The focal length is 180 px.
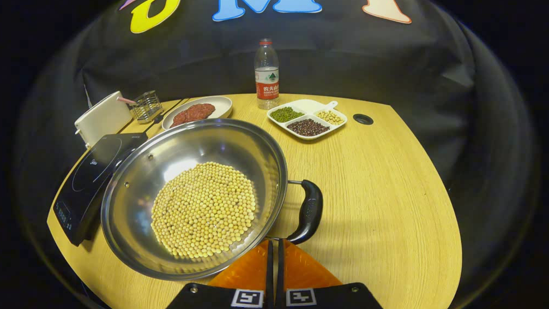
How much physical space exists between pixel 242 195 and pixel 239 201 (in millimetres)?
11

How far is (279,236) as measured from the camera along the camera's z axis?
195 mm

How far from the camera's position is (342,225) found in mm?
200

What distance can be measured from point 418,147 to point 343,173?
0.797 ft

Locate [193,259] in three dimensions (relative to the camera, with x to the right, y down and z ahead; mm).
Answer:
(-99, 140, 157)

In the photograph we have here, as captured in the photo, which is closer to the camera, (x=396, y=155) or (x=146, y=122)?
(x=396, y=155)

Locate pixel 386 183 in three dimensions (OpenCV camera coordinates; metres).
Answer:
(0.191, 0.051, 0.248)

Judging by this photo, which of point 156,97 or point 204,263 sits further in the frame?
point 156,97

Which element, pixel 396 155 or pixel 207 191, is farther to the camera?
pixel 396 155

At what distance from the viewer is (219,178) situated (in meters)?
0.26

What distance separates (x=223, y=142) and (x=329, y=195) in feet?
0.63

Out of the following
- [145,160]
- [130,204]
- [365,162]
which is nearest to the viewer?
[130,204]

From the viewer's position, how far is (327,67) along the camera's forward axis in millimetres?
466

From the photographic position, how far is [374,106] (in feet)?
1.55

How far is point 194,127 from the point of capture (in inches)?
11.04

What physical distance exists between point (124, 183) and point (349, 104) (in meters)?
0.59

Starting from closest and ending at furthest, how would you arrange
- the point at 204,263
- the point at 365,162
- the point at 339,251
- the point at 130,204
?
1. the point at 204,263
2. the point at 339,251
3. the point at 130,204
4. the point at 365,162

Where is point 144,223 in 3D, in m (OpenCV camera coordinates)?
(-0.197, 0.111, 0.188)

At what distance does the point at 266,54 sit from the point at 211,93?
0.32 m

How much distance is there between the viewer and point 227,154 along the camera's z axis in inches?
11.00

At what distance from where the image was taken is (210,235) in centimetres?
18.6

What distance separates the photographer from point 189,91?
0.60 m

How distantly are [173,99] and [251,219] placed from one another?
2.286 feet
